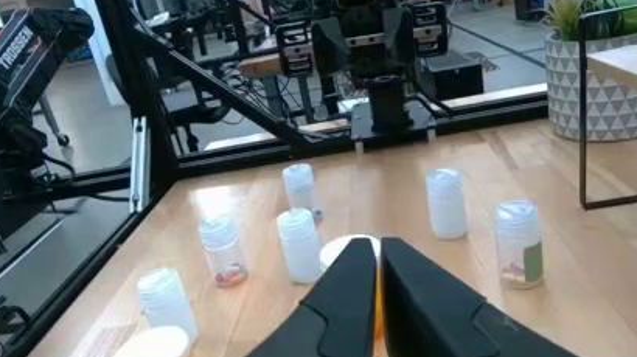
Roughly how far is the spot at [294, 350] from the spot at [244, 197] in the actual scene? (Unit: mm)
about 624 millimetres
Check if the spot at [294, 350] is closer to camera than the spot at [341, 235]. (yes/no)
yes
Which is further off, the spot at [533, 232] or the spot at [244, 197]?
the spot at [244, 197]
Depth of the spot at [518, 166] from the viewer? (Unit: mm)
about 592 millimetres
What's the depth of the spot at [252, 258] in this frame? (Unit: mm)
about 516 millimetres
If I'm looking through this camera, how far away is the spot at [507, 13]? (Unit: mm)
about 3793 millimetres
